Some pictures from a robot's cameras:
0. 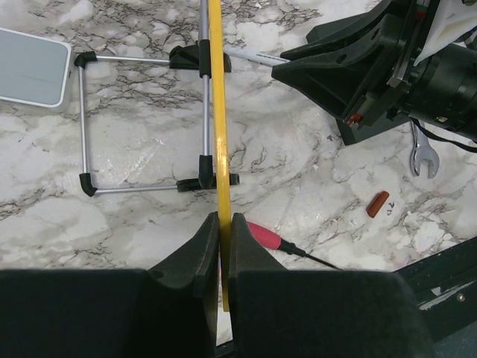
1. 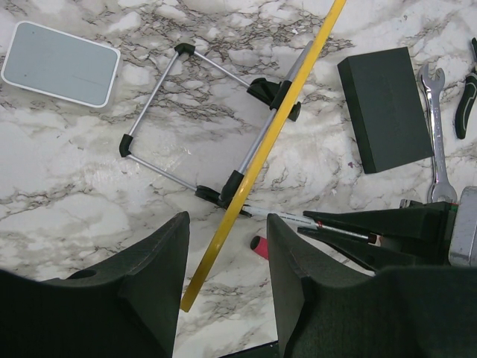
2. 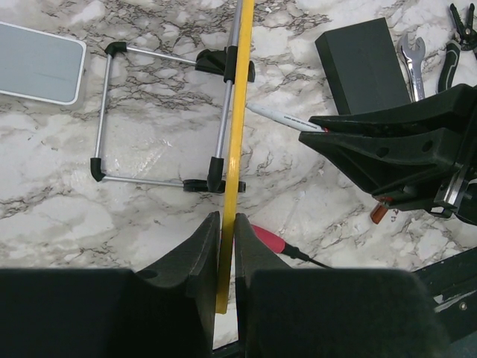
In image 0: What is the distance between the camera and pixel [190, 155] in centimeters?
approximately 34.8 cm
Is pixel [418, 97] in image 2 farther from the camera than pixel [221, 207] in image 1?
yes
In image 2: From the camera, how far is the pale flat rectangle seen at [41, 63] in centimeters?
approximately 29.3 cm
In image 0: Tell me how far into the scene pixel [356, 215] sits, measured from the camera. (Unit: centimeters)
approximately 40.4 cm
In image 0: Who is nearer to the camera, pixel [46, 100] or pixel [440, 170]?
pixel [46, 100]
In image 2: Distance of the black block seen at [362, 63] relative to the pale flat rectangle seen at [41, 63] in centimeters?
approximately 37.3 cm
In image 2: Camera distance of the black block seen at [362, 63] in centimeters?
approximately 38.0 cm
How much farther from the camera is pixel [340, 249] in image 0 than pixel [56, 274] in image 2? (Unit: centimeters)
36.3 cm
